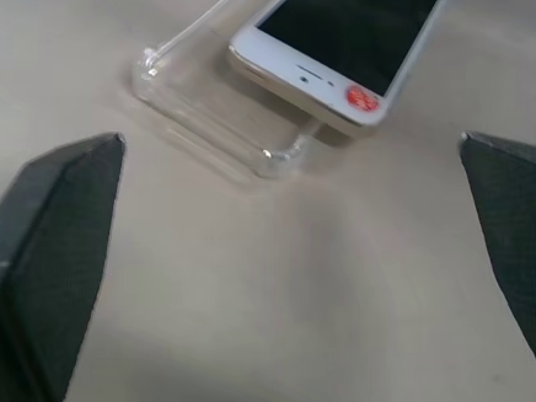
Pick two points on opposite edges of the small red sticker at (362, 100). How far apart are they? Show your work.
Real size ≈ 1.1 cm
Edges: (346, 90), (376, 108)
Apparent size = √((376 - 346)² + (108 - 90)²) = 35 px
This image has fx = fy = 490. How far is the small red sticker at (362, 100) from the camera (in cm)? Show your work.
Distance from the camera = focal length · real size / apparent size = 490 · 1.1 / 35 = 15.4 cm
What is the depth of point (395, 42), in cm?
18.4
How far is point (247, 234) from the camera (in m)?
0.127
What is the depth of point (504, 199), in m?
0.083
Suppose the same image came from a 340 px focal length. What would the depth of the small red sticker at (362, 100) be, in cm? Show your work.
Distance from the camera = focal length · real size / apparent size = 340 · 1.1 / 35 = 10.7 cm
